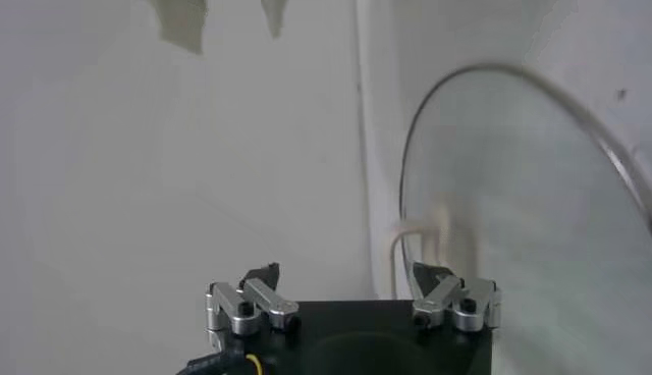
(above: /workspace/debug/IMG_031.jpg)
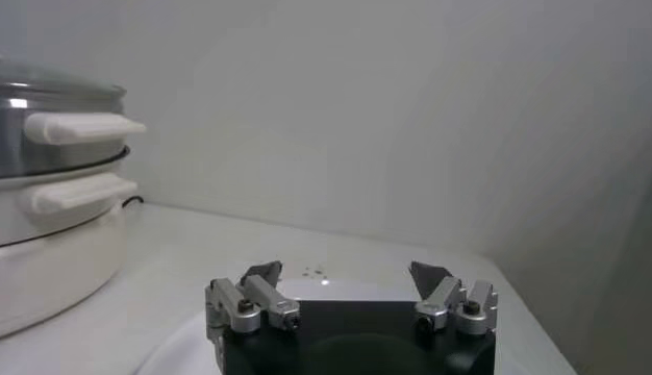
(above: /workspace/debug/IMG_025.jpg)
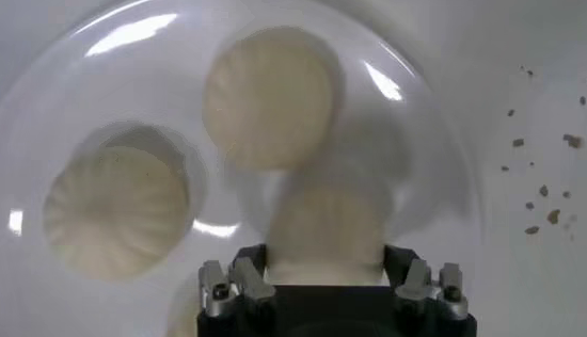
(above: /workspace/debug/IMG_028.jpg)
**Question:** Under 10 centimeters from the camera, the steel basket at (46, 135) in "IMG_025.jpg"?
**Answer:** no

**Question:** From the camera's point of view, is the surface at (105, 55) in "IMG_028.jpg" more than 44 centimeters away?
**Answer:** no

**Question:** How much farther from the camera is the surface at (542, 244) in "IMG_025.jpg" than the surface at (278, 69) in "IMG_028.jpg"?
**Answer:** 37.7 centimeters

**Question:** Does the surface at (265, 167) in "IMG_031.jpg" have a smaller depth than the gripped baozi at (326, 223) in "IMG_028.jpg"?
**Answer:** no

